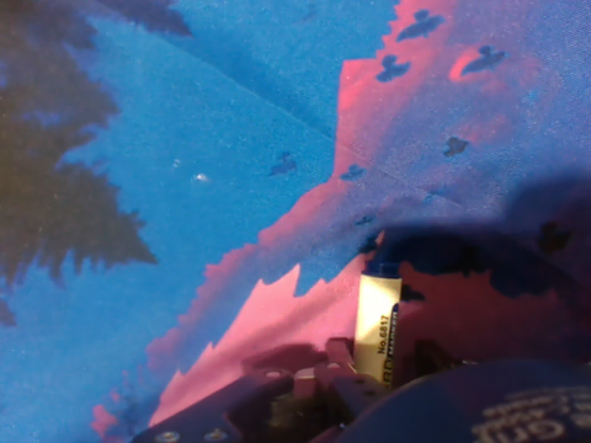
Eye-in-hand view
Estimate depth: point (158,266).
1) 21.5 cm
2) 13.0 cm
1
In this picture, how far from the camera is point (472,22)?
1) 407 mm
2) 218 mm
2
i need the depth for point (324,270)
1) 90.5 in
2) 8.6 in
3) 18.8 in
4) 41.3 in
2
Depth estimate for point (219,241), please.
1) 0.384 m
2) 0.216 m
2
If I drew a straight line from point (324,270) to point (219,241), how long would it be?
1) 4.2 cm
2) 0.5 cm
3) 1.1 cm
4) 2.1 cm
1
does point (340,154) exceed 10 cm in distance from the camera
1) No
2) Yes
2
